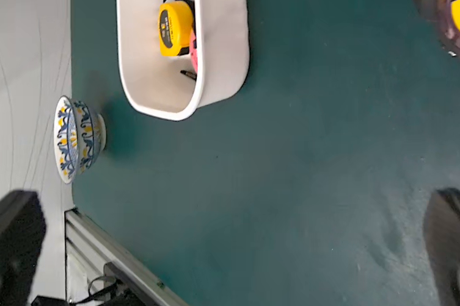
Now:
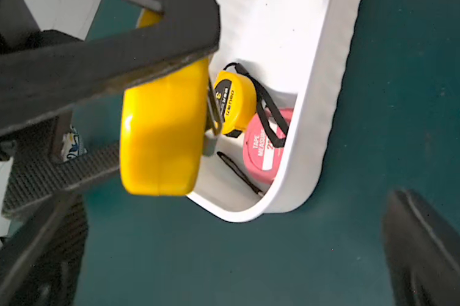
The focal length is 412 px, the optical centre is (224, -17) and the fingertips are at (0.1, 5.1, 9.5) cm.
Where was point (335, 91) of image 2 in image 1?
out of view
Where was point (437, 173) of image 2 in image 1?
[323, 15]
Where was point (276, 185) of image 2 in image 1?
[200, 75]
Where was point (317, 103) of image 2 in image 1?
out of view
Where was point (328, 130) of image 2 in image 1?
[245, 16]
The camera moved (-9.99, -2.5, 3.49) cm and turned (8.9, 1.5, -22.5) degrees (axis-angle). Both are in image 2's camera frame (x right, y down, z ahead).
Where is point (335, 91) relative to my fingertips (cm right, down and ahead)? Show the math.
In image 1: out of view, so can't triangulate
Estimated depth: about 34.5 cm
Right of the camera: about 9.3 cm
Down from the camera: about 8.4 cm
From the fingertips = (right, down, depth) - fingertips = (9.3, 8.4, 34.5) - (0.1, 5.1, 9.5) = (9.2, 3.3, 25.0) cm
Between the fingers? no
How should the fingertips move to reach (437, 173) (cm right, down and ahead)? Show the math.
In image 1: (323, 15)
Lens distortion: small
With the camera's turn undone = (323, 15) rotated by (-8.9, -1.5, 22.5) degrees = (282, 113)
Disparity in x = 282 - 437 = -155 px
Pixels from centre = 282 - 224 = 58 px
Depth = (focal length * move right - pixels from centre * move ahead) / disparity = (412 * (-9.99) - 58 * 3.49) / (-155) = (-4115.88 - 202.42) / (-155) = -4318.3 / (-155) = 27.9 cm
Right of the camera: about 14.4 cm
Down from the camera: about 12.0 cm
From the fingertips = (right, down, depth) - fingertips = (14.4, 12.0, 27.9) - (0.1, 5.1, 9.5) = (14.3, 6.9, 18.4) cm
Between the fingers? no
